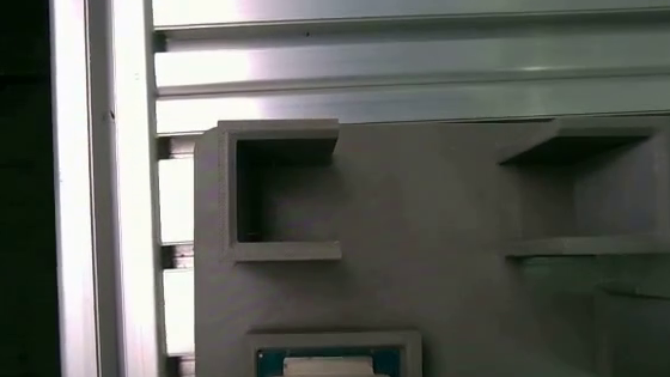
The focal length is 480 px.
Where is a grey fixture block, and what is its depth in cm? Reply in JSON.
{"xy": [597, 180], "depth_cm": 15.4}
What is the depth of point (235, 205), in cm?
12.7
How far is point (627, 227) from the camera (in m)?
0.142
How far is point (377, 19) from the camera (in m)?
0.176
